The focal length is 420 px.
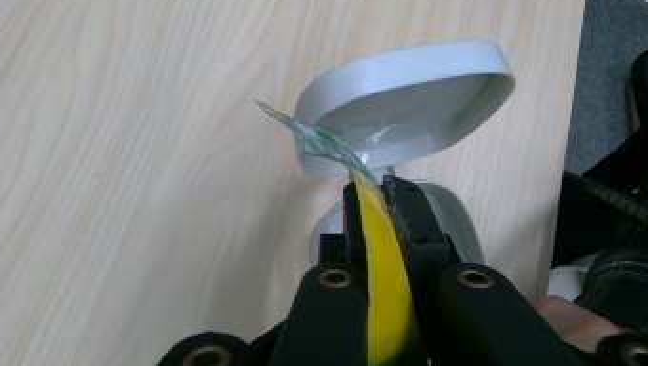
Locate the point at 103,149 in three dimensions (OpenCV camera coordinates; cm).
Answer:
(-14.6, -2.2, 28.2)

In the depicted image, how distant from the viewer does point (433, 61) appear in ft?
0.379

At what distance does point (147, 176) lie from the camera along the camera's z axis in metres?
0.281

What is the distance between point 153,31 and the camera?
0.305 meters

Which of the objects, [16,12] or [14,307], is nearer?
[14,307]

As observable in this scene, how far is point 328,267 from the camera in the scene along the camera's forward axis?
3.01 inches

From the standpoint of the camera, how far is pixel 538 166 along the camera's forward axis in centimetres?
31.1

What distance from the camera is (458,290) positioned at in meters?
0.067

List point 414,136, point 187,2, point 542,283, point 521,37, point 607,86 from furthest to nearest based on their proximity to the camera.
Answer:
point 607,86 → point 521,37 → point 187,2 → point 542,283 → point 414,136

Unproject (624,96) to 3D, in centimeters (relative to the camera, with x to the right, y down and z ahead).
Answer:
(84.8, -24.5, 112.2)

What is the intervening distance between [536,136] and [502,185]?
5.3 cm

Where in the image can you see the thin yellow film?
(382, 271)

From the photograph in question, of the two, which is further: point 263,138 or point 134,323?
point 263,138

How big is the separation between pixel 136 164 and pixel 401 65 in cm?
22.3

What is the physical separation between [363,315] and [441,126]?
12.8 cm

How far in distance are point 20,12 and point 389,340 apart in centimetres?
35.1

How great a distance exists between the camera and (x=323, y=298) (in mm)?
68

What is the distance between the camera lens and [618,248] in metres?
0.268
